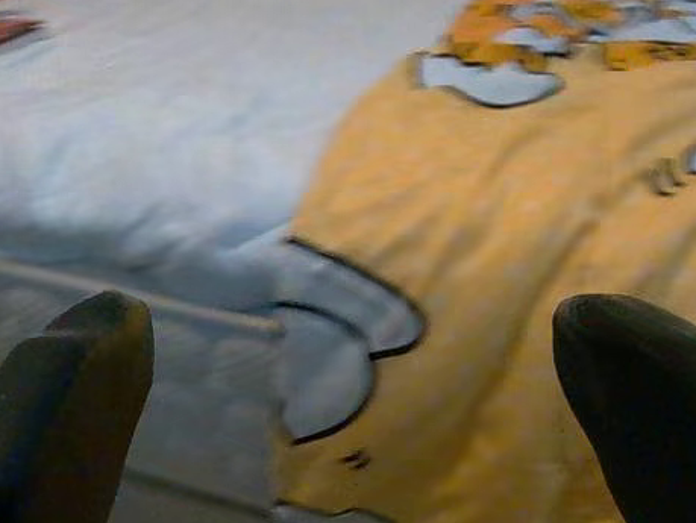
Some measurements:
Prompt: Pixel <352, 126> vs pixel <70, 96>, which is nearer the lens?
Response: pixel <352, 126>

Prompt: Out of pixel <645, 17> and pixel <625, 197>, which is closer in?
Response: pixel <625, 197>

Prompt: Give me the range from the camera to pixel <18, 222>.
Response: 46.9cm

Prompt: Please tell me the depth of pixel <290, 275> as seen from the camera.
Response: 41.4cm

